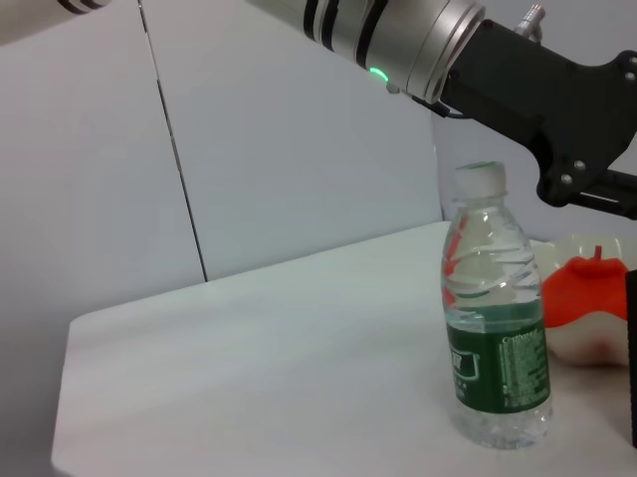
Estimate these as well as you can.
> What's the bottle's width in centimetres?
About 5.9 centimeters
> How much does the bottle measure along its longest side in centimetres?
About 18.1 centimeters
